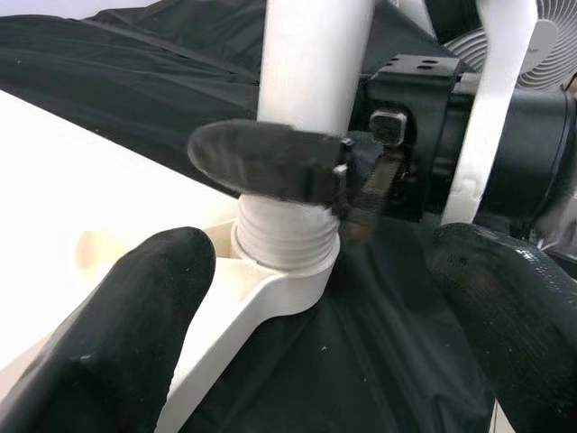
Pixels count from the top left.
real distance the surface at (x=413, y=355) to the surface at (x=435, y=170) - 10.8 cm.
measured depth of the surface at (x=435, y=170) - 12.0 cm.
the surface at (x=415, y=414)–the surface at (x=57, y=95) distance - 35.8 cm.
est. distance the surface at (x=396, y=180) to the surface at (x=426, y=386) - 11.1 cm.
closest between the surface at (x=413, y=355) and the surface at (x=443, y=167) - The surface at (x=443, y=167).
